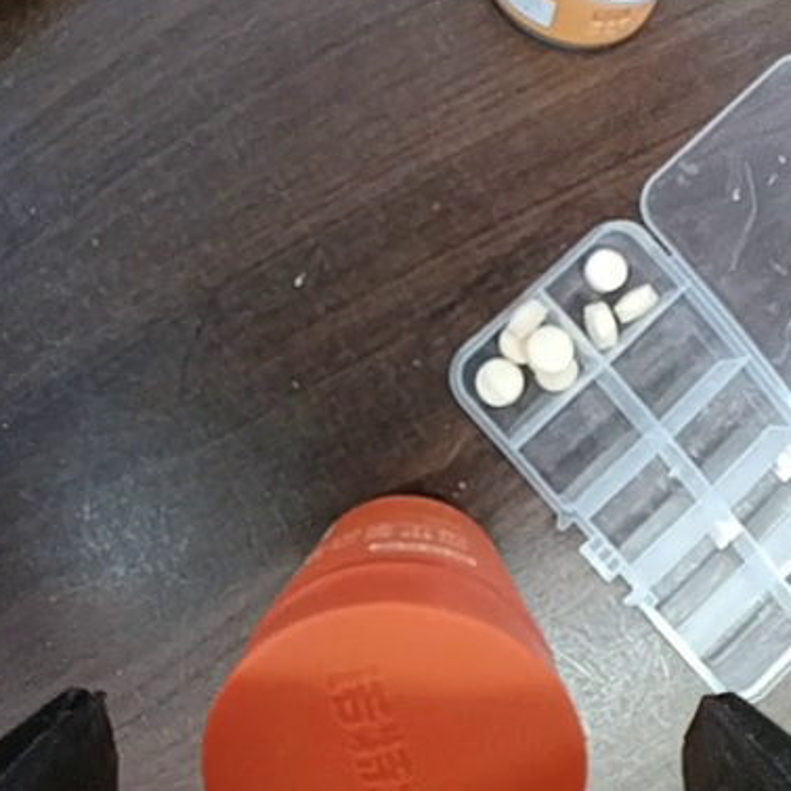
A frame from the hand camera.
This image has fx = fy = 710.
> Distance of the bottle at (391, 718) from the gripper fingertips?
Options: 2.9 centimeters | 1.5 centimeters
1.5 centimeters
